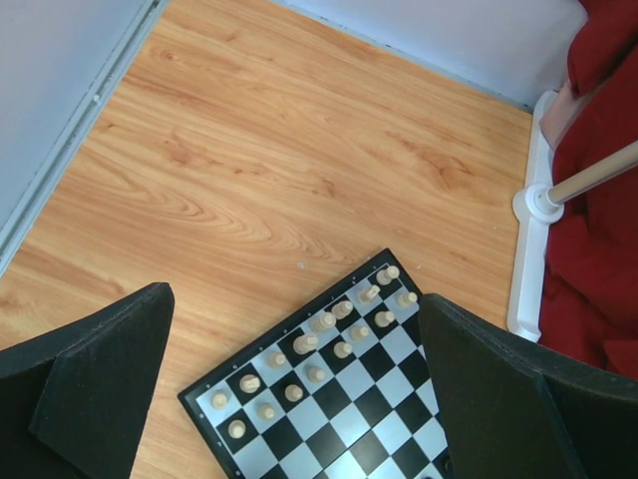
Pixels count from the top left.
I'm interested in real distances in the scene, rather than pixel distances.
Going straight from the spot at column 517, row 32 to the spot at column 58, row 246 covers 61.4 cm.
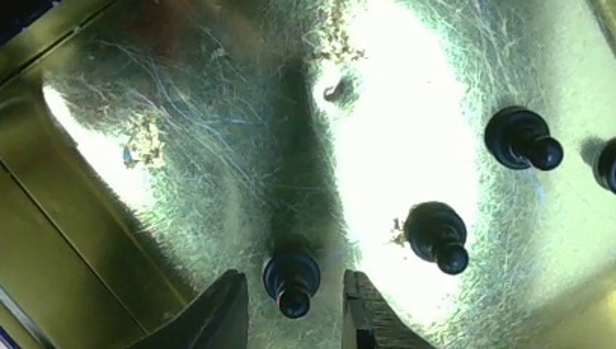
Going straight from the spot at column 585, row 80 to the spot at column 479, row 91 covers 2.9 cm.
